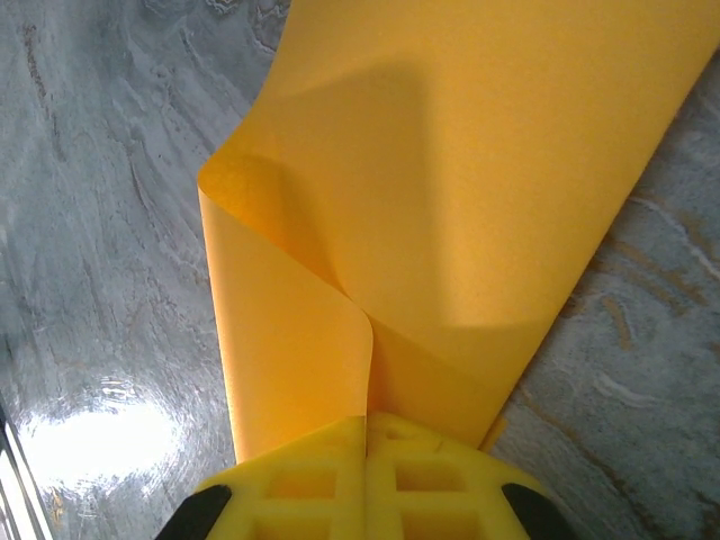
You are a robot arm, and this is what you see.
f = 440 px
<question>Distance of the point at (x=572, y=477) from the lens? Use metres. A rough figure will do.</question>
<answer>0.07 metres.</answer>
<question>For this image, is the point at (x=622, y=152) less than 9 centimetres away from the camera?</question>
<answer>Yes.</answer>
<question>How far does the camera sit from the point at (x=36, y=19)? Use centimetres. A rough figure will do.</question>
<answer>26 centimetres.</answer>
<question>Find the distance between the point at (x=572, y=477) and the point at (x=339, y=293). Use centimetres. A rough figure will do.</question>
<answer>6 centimetres.</answer>
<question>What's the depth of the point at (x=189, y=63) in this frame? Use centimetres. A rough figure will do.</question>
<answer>15 centimetres.</answer>
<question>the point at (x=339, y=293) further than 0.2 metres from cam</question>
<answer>No.</answer>
